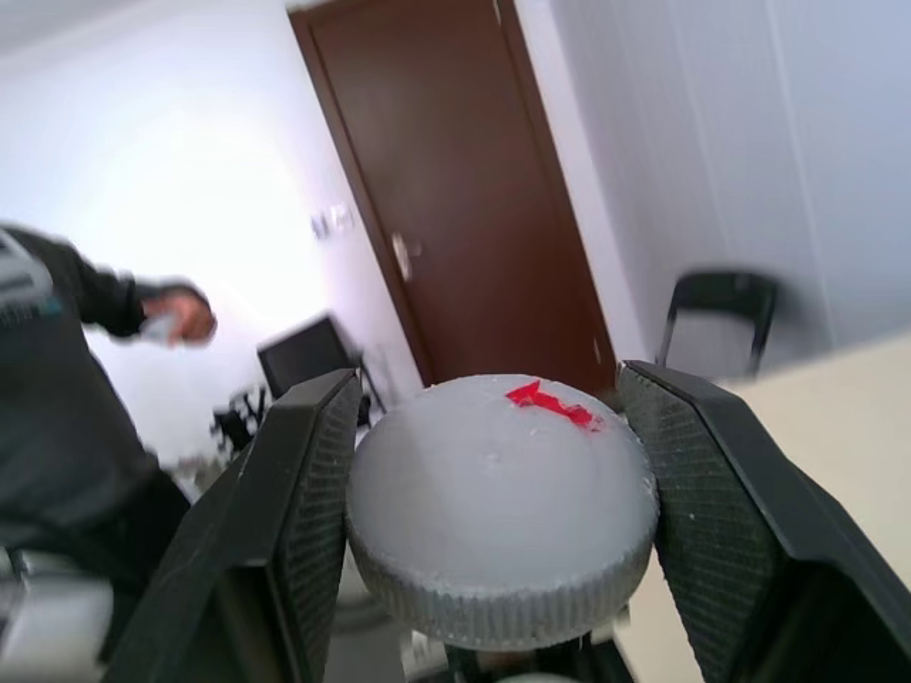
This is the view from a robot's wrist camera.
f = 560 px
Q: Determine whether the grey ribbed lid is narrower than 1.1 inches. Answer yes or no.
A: no
